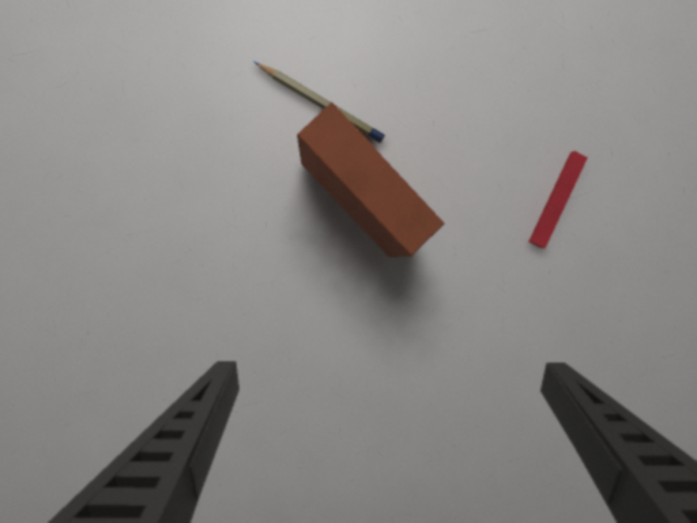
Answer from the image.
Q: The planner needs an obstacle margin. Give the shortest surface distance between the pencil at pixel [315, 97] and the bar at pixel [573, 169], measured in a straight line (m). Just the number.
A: 0.151
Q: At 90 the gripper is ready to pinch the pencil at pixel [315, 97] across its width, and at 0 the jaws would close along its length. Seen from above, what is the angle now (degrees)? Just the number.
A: 30
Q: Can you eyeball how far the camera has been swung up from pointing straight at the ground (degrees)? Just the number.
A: 4
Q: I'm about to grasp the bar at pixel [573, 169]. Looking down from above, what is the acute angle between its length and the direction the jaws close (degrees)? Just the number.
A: 64
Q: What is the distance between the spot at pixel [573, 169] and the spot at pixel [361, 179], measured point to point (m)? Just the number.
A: 0.208
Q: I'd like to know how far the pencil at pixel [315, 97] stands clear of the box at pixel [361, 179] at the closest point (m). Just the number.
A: 0.018
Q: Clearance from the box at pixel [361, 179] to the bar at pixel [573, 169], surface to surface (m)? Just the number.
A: 0.100
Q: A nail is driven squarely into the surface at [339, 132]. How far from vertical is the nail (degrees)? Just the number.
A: 0
